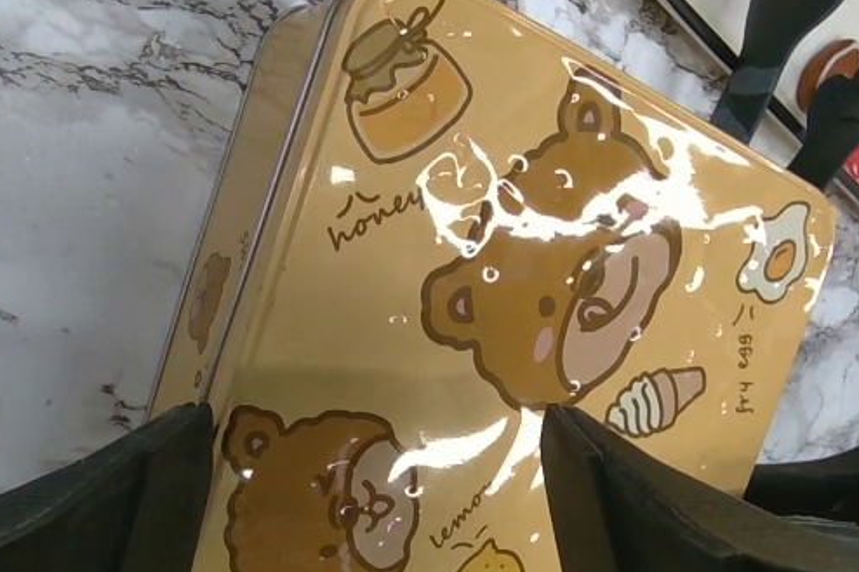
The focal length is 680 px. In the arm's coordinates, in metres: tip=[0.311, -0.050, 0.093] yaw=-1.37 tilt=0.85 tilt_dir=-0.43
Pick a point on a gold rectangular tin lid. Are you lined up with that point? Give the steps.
Gold rectangular tin lid: at (515, 235)
Going straight down, the gripper lands at: (345, 404)
Error right in the picture ≈ 0.046 m
Error up in the picture ≈ 0.037 m
Picture right, in the arm's axes = (cos(yaw), sin(yaw)) = (cos(-1.37), sin(-1.37)) = (0.199, -0.980)
Picture up, in the arm's axes = (-sin(yaw), cos(yaw)) = (0.980, 0.199)
Move = error right × picture right + error up × picture up = 0.046 × (0.199, -0.980) + 0.037 × (0.980, 0.199) = (0.045, -0.038) m
Goal = tip + move = (0.311, -0.050) + (0.045, -0.038) = (0.356, -0.088) m
Distance to move = √(0.045² + (-0.038)²) = 0.059 m
Lined up (within 0.02 m)? 0.059 ≥ 0.02, so no
